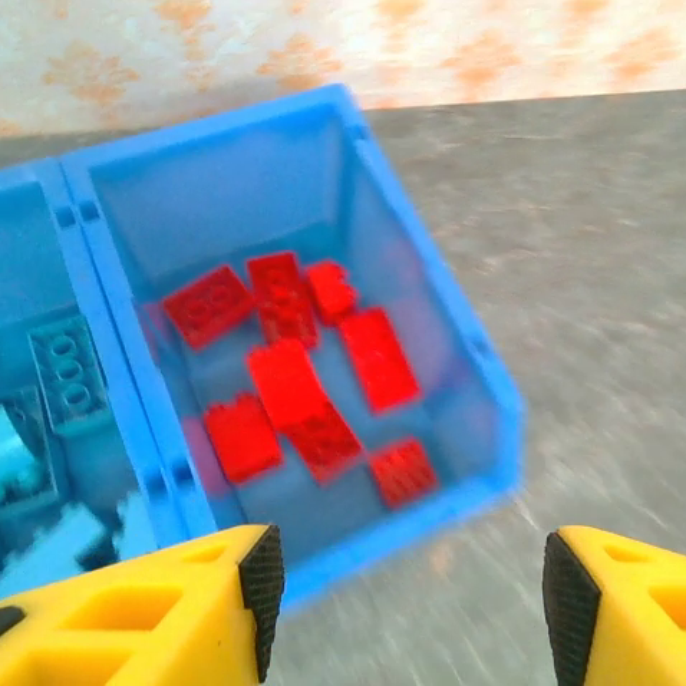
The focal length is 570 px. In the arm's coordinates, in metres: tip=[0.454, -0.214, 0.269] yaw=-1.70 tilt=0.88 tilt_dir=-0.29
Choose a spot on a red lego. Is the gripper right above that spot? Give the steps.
Red lego: at (214, 304)
Where the gripper would land: (340, 578)
Offset right in the image: about -0.083 m
Offset up in the image: about 0.158 m
Image right, in the arm's axes = (cos(yaw), sin(yaw)) = (cos(-1.70), sin(-1.70)) = (-0.129, -0.992)
Image up, in the arm's axes = (-sin(yaw), cos(yaw)) = (0.992, -0.129)
Move = offset right * image right + offset up * image up = -0.083 * (-0.129, -0.992) + 0.158 * (0.992, -0.129) = (0.167, 0.062) m
Target = tip + move = (0.454, -0.214) + (0.167, 0.062) = (0.621, -0.152) m
Length of the move = sqrt(0.167^2 + 0.062^2) = 0.178 m
Lined up (within 0.02 m)? 0.178 >= 0.02, so no
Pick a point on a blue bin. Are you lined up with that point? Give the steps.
Blue bin: at (181, 201)
Where the gripper would land: (340, 578)
Offset right in the image: about -0.100 m
Offset up in the image: about 0.199 m
Image right, in the arm's axes = (cos(yaw), sin(yaw)) = (cos(-1.70), sin(-1.70)) = (-0.129, -0.992)
Image up, in the arm's axes = (-sin(yaw), cos(yaw)) = (0.992, -0.129)
Move = offset right * image right + offset up * image up = -0.100 * (-0.129, -0.992) + 0.199 * (0.992, -0.129) = (0.210, 0.074) m
Target = tip + move = (0.454, -0.214) + (0.210, 0.074) = (0.664, -0.140) m
Length of the move = sqrt(0.210^2 + 0.074^2) = 0.223 m
Lined up (within 0.02 m)? 0.223 >= 0.02, so no
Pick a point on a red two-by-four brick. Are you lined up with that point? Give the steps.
Red two-by-four brick: at (238, 428)
Where the gripper would land: (340, 578)
Offset right in the image: about -0.059 m
Offset up in the image: about 0.078 m
Image right, in the arm's axes = (cos(yaw), sin(yaw)) = (cos(-1.70), sin(-1.70)) = (-0.129, -0.992)
Image up, in the arm's axes = (-sin(yaw), cos(yaw)) = (0.992, -0.129)
Move = offset right * image right + offset up * image up = -0.059 * (-0.129, -0.992) + 0.078 * (0.992, -0.129) = (0.085, 0.048) m
Target = tip + move = (0.454, -0.214) + (0.085, 0.048) = (0.539, -0.166) m
Length of the move = sqrt(0.085^2 + 0.048^2) = 0.098 m
Lined up (within 0.02 m)? 0.098 >= 0.02, so no
